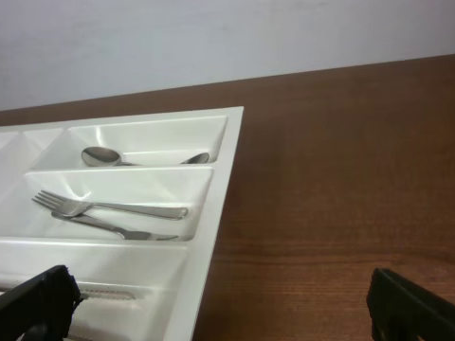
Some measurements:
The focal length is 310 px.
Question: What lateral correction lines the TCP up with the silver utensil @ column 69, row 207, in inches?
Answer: Left 7.7 inches.

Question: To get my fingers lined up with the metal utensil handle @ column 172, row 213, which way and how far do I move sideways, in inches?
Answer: Left 2.3 inches.

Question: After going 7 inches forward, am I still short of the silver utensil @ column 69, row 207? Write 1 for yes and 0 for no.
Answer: 1

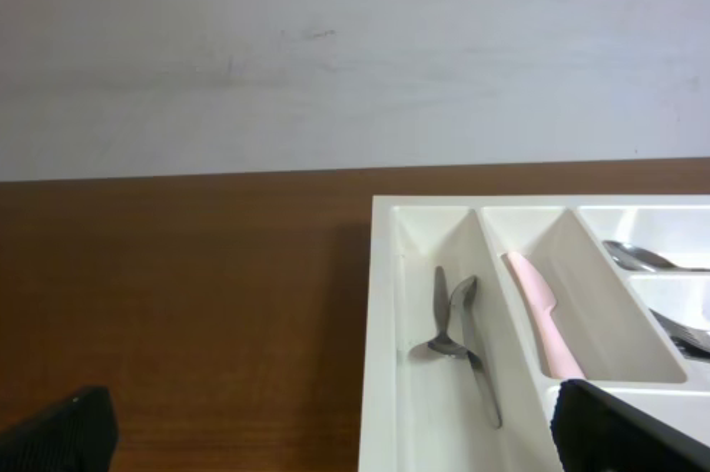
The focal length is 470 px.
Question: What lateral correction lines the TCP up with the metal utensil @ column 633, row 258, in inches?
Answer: Right 10.0 inches.

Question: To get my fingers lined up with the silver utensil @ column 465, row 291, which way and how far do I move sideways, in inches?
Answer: Right 4.0 inches.

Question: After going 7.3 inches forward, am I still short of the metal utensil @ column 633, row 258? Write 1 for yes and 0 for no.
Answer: 1

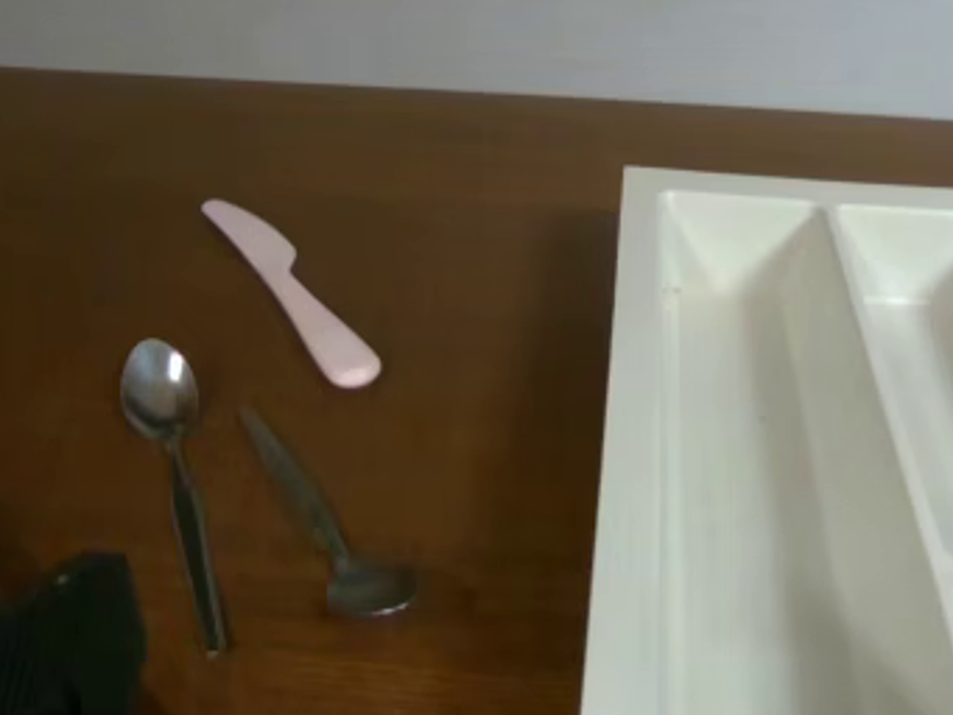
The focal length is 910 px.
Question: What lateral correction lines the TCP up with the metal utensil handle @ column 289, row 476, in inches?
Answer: Left 4.1 inches.

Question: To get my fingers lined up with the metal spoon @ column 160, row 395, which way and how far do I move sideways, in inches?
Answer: Left 6.3 inches.

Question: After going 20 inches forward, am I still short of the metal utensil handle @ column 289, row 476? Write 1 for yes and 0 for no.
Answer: 0

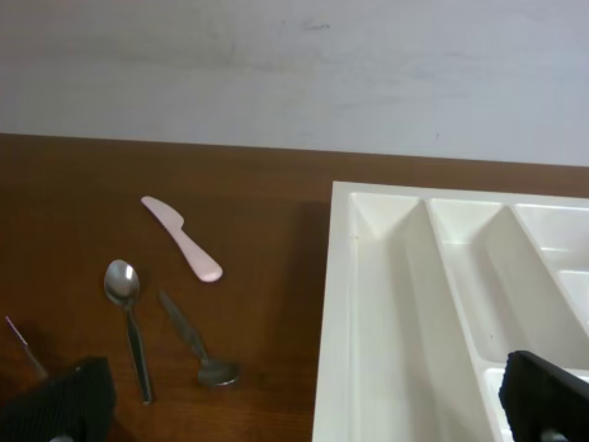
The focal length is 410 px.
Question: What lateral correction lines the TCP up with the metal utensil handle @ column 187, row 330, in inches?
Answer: Left 3.8 inches.

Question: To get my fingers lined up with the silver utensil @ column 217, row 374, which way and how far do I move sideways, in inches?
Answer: Left 2.6 inches.

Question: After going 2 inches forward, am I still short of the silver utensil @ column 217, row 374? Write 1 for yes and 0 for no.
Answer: 1

